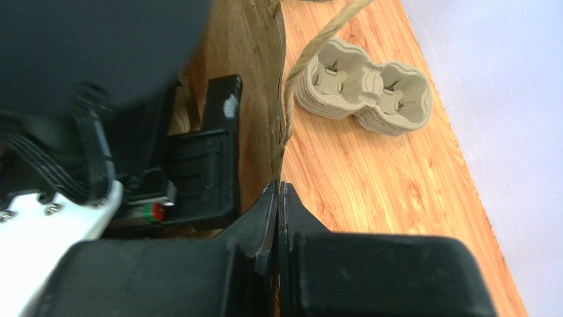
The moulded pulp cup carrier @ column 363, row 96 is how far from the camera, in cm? 42.5 centimeters
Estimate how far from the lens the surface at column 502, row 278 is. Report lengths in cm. 56.7 centimeters
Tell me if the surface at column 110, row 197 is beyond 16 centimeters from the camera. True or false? False
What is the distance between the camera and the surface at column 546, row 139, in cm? 44.8 centimeters
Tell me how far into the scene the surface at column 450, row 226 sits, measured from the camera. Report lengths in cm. 54.4 centimeters
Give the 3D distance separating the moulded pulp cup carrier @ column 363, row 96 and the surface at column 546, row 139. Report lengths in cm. 30.7 centimeters
